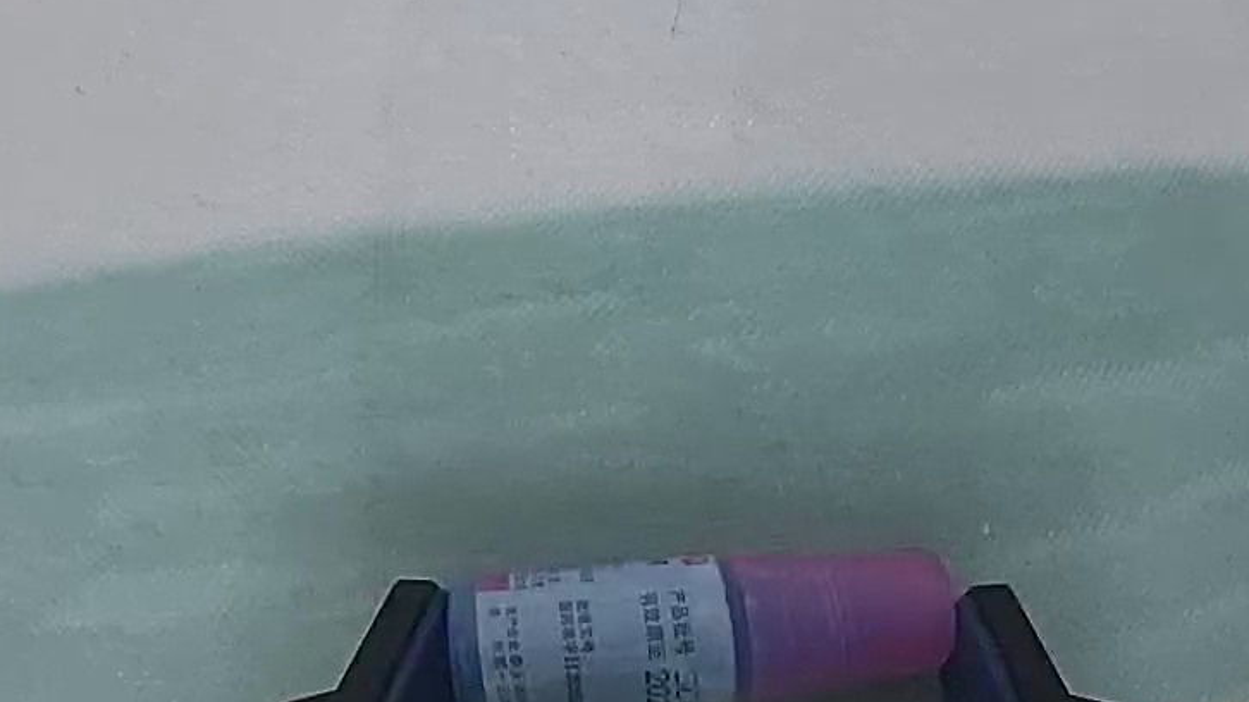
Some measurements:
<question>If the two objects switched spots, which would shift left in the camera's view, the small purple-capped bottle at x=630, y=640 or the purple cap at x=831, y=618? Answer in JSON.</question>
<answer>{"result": "the purple cap"}</answer>
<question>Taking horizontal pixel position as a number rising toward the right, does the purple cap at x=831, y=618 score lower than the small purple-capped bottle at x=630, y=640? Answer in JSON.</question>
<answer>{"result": "no"}</answer>
